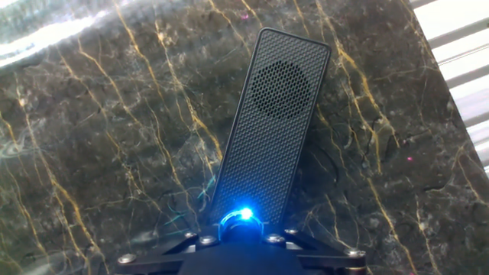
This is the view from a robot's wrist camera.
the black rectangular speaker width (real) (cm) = 5.4
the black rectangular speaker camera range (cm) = 26.0
